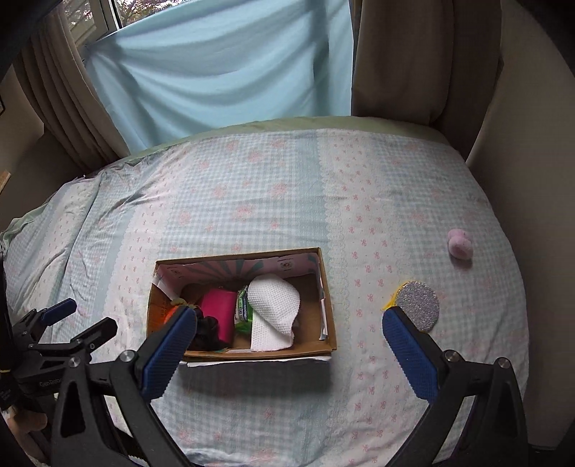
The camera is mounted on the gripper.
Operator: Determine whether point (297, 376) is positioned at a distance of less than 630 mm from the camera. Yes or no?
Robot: Yes.
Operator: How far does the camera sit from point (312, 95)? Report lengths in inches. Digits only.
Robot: 33.1
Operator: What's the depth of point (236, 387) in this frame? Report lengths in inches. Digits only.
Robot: 13.4
